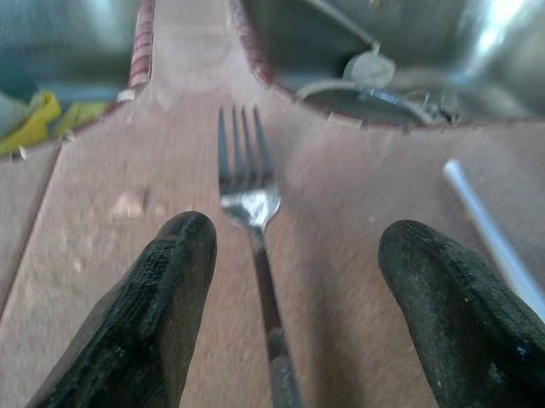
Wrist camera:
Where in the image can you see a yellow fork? not visible
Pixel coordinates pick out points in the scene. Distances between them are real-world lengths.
Quick check: how far is pixel <416, 148> from pixel <432, 354>? about 4.5 inches
Please determine whether pixel <461, 183> is closer to the camera than the fork located at <263, 275>. no
